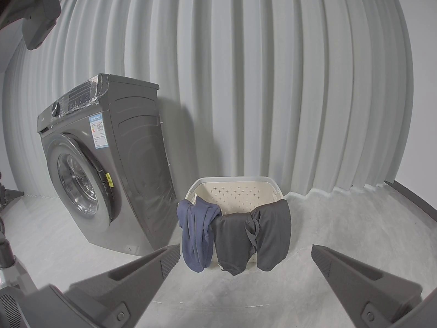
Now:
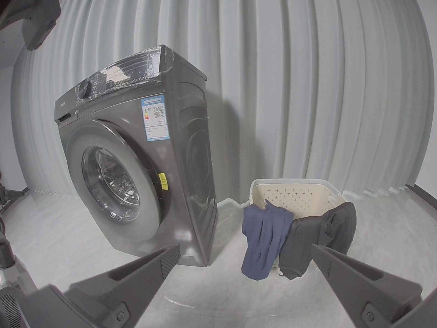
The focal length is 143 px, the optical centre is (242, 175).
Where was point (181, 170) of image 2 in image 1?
[121, 171]
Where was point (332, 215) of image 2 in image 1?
[257, 212]
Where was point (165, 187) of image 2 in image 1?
[111, 185]
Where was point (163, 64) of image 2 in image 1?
[100, 90]
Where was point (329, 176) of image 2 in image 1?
[293, 174]
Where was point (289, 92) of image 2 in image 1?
[242, 93]
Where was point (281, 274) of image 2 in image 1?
[222, 269]
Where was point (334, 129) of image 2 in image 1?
[292, 127]
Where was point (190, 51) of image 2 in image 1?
[151, 61]
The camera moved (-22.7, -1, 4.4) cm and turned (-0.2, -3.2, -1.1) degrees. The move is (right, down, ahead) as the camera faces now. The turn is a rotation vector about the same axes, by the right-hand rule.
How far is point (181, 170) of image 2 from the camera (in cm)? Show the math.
Same point in image 1: (121, 171)
Lens distortion: too large to triangulate
Depth by eye ≈ 38.9 cm
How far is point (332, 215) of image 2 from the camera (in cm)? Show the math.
Same point in image 1: (257, 212)
Lens distortion: too large to triangulate
Depth by eye ≈ 42.6 cm
